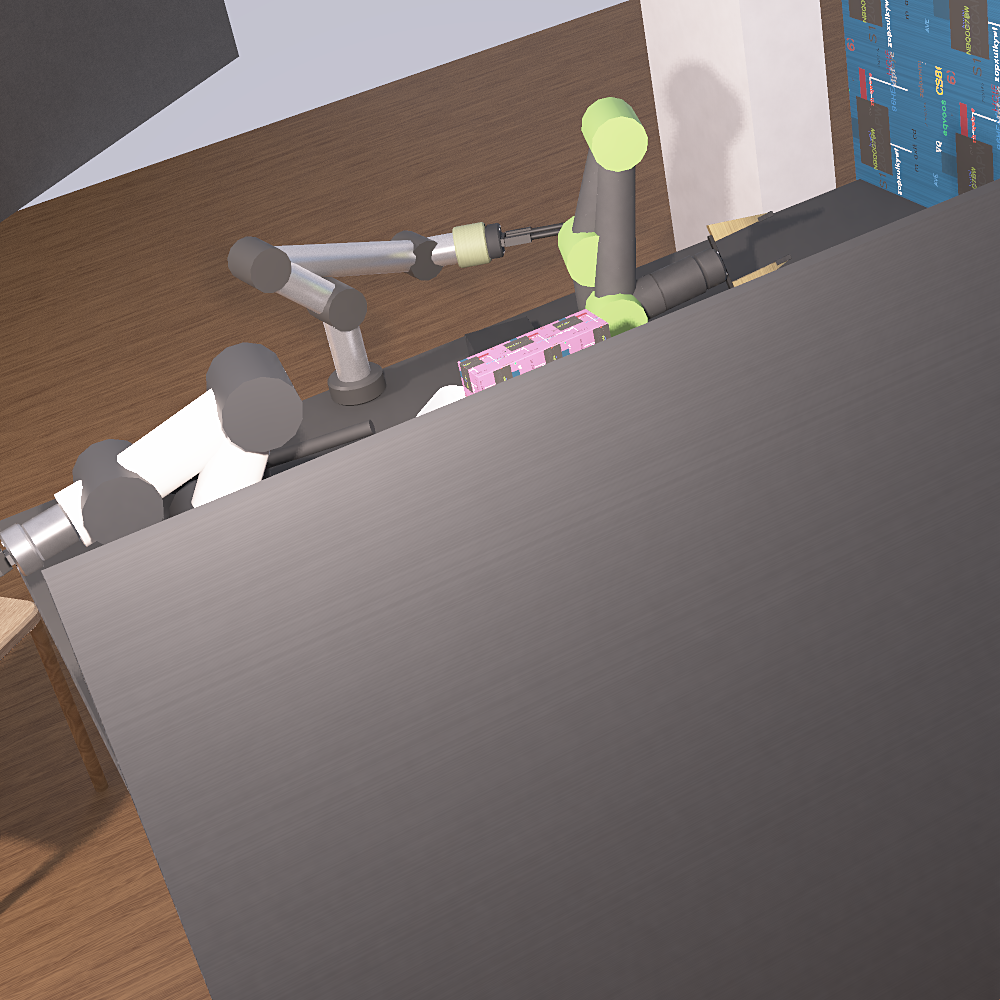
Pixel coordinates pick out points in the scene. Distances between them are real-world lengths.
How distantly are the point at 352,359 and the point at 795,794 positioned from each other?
98.1cm

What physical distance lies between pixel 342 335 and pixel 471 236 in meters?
0.33

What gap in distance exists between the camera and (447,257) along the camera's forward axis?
292.5cm

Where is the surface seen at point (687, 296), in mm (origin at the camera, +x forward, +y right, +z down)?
(2628, 284, -308)

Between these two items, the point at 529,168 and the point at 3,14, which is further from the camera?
the point at 3,14

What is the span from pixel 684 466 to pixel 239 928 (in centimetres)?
72.8

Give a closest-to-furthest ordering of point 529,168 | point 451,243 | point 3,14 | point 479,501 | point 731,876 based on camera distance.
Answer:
1. point 479,501
2. point 731,876
3. point 451,243
4. point 529,168
5. point 3,14

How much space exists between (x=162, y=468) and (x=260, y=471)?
124mm

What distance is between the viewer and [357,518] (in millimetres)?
1809

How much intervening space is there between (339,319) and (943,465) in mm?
986

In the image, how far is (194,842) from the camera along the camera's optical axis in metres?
1.89

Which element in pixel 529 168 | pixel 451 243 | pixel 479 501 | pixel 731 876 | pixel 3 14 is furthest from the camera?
pixel 3 14

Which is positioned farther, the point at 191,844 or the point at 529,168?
the point at 529,168

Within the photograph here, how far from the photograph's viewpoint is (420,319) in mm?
5148

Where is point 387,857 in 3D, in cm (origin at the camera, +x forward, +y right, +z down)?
(202.2, -13.1, 41.7)

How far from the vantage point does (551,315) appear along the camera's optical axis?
2908 millimetres

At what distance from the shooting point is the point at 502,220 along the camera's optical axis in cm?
565.6

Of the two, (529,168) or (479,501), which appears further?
(529,168)

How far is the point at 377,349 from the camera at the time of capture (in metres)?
5.03

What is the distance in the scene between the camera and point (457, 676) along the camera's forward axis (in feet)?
6.42

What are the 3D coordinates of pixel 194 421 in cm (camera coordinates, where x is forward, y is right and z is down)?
(219.3, -38.6, -9.9)

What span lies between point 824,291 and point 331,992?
100.7 centimetres

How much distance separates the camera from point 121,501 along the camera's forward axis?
2210mm
